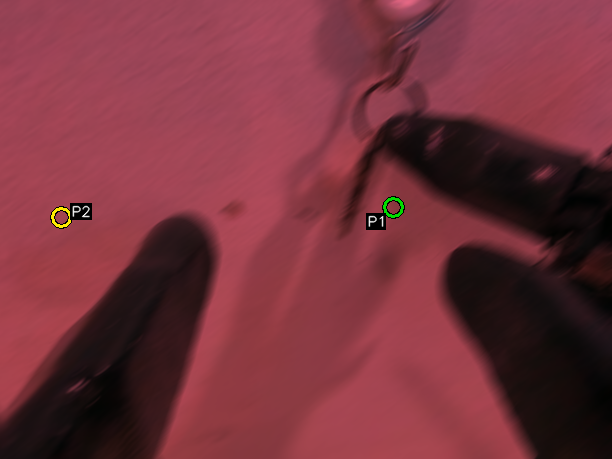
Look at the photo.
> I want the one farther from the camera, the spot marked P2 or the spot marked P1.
Of the spot marked P2 and the spot marked P1, the one farther from the camera is the spot marked P1.
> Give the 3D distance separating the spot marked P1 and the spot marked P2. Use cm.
The straight-line distance between the spot marked P1 and the spot marked P2 is 14.5 centimetres.
